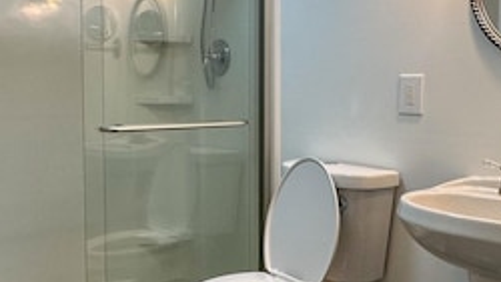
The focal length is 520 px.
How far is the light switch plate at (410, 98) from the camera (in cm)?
175.9
